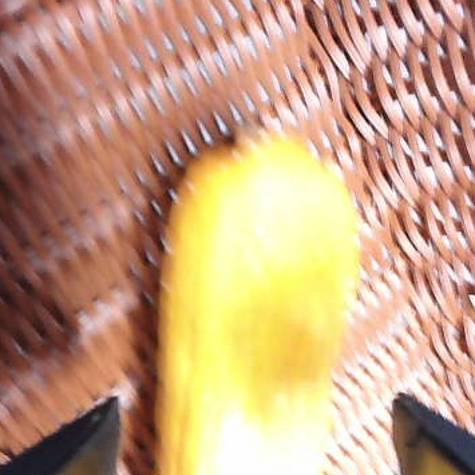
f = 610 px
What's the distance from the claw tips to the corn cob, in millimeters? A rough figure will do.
39 millimeters in a straight line.
